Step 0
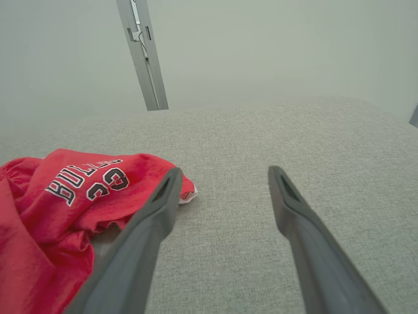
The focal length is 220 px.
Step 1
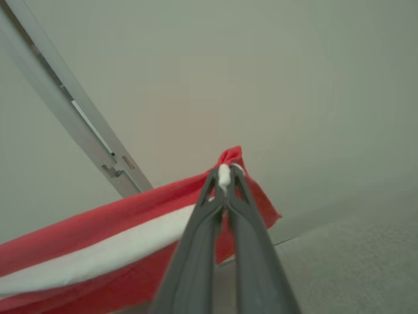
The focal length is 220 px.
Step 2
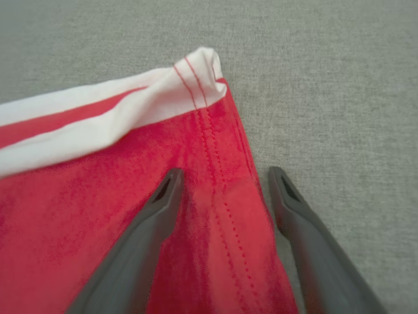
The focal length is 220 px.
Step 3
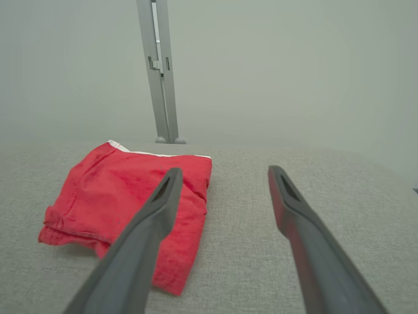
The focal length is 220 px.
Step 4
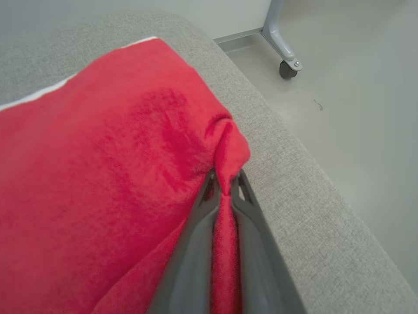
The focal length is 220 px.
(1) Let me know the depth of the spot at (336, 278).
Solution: 6.0 inches, roughly.
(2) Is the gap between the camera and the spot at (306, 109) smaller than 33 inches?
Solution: Yes
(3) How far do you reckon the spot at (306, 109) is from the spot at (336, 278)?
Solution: I get 21.6 inches.
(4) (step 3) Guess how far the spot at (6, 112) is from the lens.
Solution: 31.3 inches, roughly.
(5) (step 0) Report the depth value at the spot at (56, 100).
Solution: I'd say 29.2 inches.
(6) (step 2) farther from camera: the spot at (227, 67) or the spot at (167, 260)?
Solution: The more distant is the spot at (227, 67).
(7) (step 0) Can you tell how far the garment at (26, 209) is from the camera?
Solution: About 6.4 inches from the camera.
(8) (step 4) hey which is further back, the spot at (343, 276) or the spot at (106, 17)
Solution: Looks like the spot at (106, 17).
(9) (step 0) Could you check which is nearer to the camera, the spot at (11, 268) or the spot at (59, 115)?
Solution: The spot at (11, 268) is nearer the lens.
